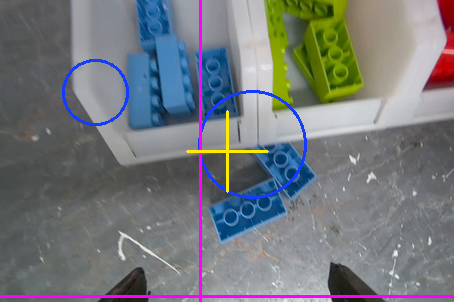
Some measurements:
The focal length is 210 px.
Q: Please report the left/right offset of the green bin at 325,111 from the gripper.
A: right: 7.3 centimeters
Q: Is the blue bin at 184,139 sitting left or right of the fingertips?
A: left
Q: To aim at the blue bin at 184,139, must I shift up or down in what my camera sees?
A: up
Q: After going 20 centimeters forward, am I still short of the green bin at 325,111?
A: no
